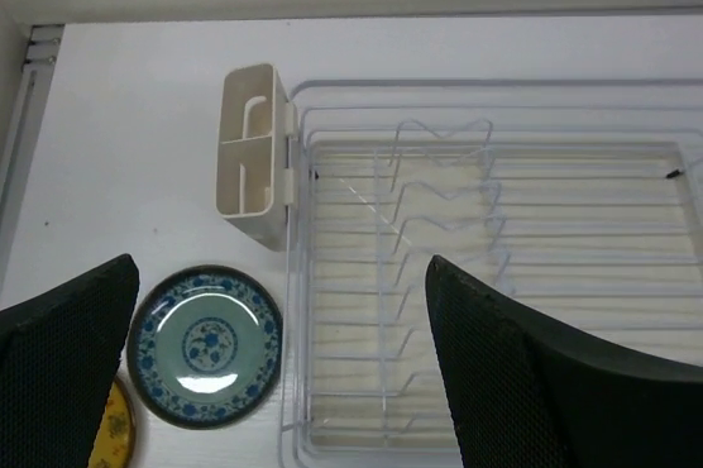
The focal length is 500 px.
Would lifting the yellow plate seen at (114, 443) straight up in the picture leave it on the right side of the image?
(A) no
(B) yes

A

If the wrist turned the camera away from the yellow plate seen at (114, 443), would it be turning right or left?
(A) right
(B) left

A

